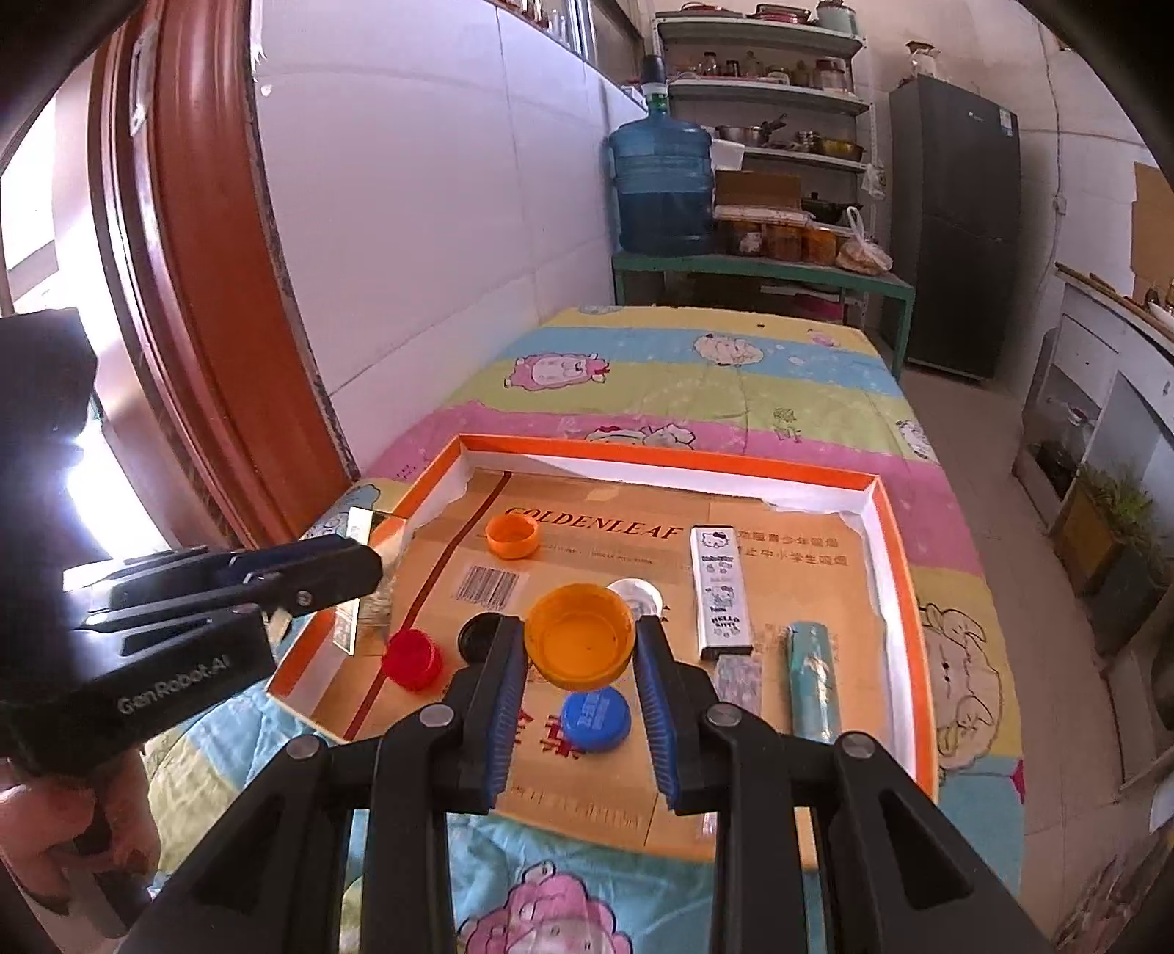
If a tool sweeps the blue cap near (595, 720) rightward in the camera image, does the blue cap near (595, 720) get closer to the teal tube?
Yes.
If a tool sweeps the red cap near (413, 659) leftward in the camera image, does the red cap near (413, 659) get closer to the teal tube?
No.
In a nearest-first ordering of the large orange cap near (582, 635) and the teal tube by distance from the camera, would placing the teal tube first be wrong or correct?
Wrong.
